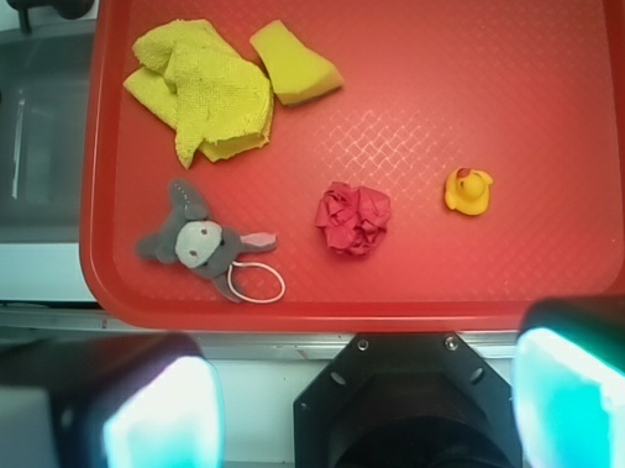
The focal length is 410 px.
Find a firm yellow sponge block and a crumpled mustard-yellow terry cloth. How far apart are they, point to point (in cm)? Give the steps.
Firm yellow sponge block: at (297, 64), depth ≈ 26.8 cm
Crumpled mustard-yellow terry cloth: at (201, 94), depth ≈ 26.5 cm
Difference in the image plane ≈ 6.6 cm
Depth difference = 26.8 − 26.5 = 0.3 cm
Distance = √(difference in the image plane² + depth difference²) = √(6.6² + 0.3²) = 6.6 cm
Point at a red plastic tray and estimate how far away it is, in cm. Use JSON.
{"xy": [539, 62], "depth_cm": 30.3}
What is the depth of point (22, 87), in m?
0.305
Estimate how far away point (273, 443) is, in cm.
27.9
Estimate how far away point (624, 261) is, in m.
0.291
